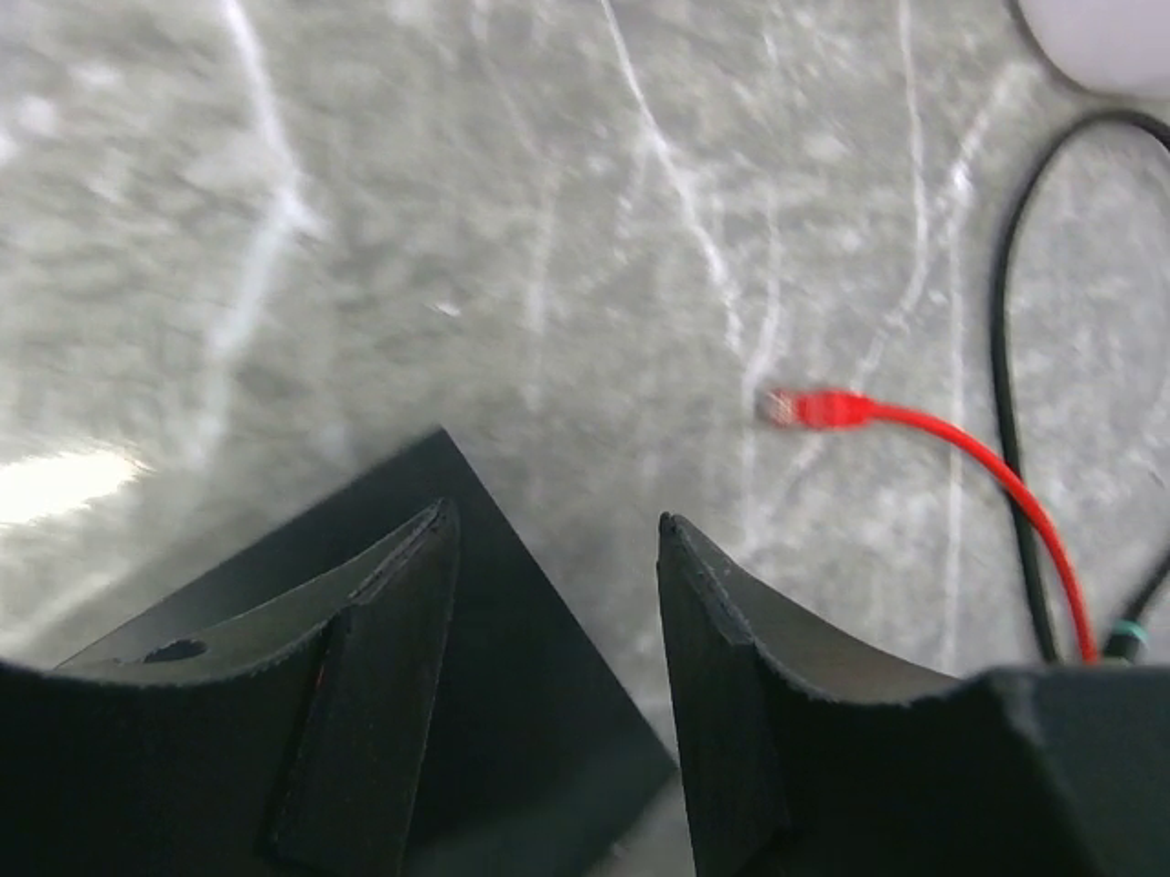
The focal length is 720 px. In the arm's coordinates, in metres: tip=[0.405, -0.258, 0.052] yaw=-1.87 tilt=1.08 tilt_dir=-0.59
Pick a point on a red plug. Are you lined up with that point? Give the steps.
Red plug: at (827, 410)
Where the gripper would land if lowered straight down: (485, 528)
Offset right in the picture ≈ 0.111 m
Offset up in the picture ≈ 0.040 m
Picture right, in the arm's axes = (cos(yaw), sin(yaw)) = (cos(-1.87), sin(-1.87)) = (-0.295, -0.956)
Picture up, in the arm's axes = (-sin(yaw), cos(yaw)) = (0.956, -0.295)
Move = offset right × picture right + offset up × picture up = 0.111 × (-0.295, -0.956) + 0.040 × (0.956, -0.295) = (0.005, -0.118) m
Target = tip + move = (0.405, -0.258) + (0.005, -0.118) = (0.410, -0.376) m
Length of the move = √(0.005² + (-0.118)²) = 0.118 m
Lined up (within 0.02 m)? 0.118 ≥ 0.02, so no
